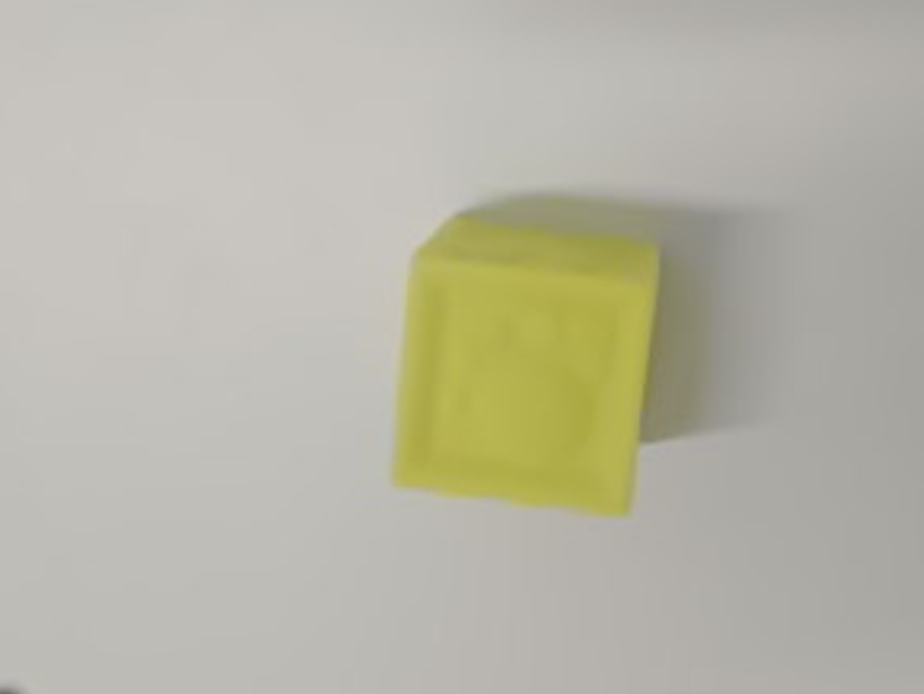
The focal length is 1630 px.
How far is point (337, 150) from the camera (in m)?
0.40
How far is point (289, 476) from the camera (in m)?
0.42
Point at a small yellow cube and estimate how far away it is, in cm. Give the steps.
Pixel: (525, 363)
Opposite edges: (507, 498), (541, 229)
Span in the image = √((541 - 507)² + (498 - 229)²) = 271 px
Real span ≈ 6.4 cm
Depth = focal length × real span / span in the image = 1630 × 6.4 / 271 = 38.5 cm
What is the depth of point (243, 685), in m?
0.43
